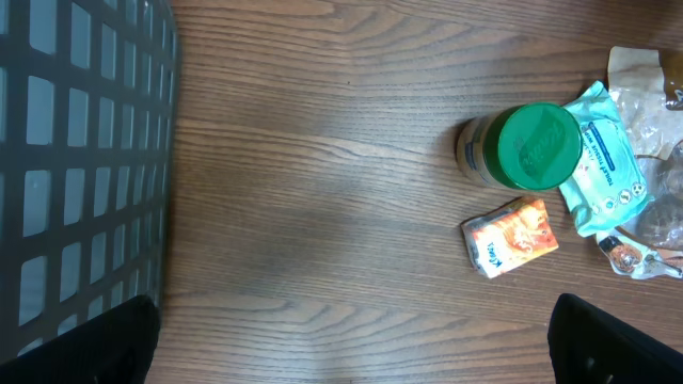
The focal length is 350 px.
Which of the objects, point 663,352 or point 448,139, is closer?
point 663,352

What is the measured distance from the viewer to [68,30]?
0.150 meters

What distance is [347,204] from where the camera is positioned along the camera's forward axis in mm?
335

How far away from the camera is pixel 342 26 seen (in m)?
0.320

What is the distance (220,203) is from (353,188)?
127 mm

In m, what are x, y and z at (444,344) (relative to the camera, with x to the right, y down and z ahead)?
(0.104, 0.154, 0.352)

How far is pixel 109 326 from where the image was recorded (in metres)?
0.075

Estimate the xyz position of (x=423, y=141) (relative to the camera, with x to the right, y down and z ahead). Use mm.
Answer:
(78, -50, 333)

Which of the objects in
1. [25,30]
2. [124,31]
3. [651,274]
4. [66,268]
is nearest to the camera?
[25,30]

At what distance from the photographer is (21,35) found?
126mm

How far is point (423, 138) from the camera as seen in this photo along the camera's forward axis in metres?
0.333

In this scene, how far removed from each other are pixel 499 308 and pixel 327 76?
288 millimetres

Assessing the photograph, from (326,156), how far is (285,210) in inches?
2.55

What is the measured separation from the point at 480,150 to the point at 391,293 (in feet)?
0.539

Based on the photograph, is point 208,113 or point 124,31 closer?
point 124,31

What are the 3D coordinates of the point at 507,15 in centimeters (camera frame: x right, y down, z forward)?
(15.8, -16.9, 32.7)

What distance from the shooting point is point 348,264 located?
340 millimetres

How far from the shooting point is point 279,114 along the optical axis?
32.4cm

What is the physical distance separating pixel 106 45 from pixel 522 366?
0.442m

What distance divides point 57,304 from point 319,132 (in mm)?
228

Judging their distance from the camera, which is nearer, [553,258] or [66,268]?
[66,268]

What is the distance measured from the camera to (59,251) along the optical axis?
160 mm

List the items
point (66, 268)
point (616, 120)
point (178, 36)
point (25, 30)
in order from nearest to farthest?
point (25, 30), point (66, 268), point (178, 36), point (616, 120)
